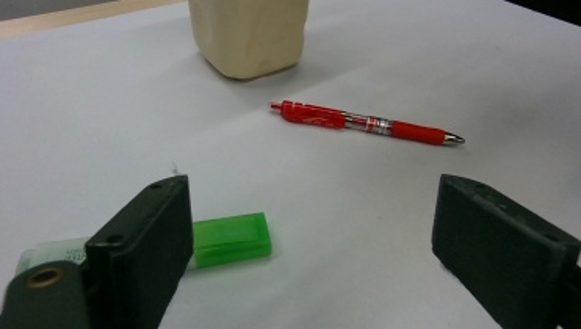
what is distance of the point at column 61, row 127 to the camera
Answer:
~24.2 centimeters
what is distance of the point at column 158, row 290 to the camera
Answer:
~7.5 centimeters
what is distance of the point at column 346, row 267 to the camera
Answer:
~18.3 centimeters
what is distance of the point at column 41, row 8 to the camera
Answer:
~188.1 centimeters
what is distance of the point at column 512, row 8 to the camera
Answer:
~48.8 centimeters
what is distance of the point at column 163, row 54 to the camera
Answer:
~32.6 centimeters
